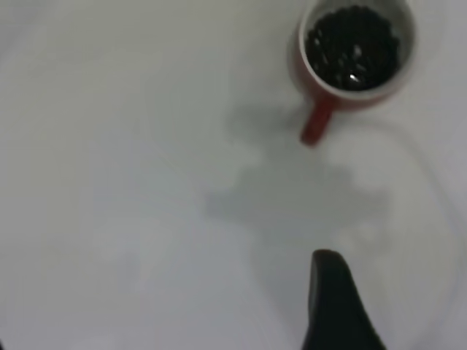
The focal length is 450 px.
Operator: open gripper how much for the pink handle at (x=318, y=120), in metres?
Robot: 0.015 m.
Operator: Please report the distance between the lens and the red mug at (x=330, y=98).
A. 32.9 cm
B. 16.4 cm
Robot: A
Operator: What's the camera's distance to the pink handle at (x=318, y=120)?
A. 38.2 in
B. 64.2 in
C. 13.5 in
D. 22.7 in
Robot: C
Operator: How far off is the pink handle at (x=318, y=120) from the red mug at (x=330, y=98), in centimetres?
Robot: 2.0 cm.
